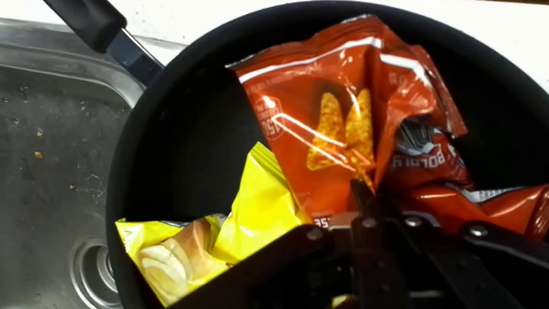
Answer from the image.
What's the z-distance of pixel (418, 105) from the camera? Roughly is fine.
14 cm
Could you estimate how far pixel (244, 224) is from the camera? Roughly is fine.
20 cm
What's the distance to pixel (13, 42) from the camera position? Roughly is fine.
35 cm
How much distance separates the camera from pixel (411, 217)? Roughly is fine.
13 cm
